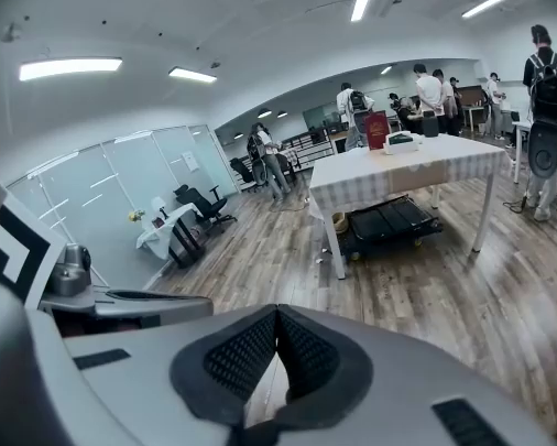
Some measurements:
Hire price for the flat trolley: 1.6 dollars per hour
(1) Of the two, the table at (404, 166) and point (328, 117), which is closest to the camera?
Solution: The table at (404, 166)
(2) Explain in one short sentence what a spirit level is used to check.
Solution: A spirit level is used to check whether a surface is perfectly horizontal or vertical.
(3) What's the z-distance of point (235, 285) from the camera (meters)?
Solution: 1.56 m
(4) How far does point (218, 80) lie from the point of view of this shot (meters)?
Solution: 3.49 m
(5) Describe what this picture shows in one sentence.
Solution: A wide-angle view over a grey and black gripper shows a bright room with a wood-look floor, a table with a checked cloth, a black office chair and several people standing in the background.
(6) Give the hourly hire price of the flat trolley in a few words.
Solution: 1.6 dollars per hour
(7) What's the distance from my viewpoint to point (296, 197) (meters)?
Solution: 2.92 m
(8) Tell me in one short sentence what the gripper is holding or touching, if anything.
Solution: The gripper doesn't appear to be holding anything.
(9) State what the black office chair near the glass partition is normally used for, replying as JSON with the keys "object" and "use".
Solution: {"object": "black office chair", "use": "sitting on, usually at a desk"}
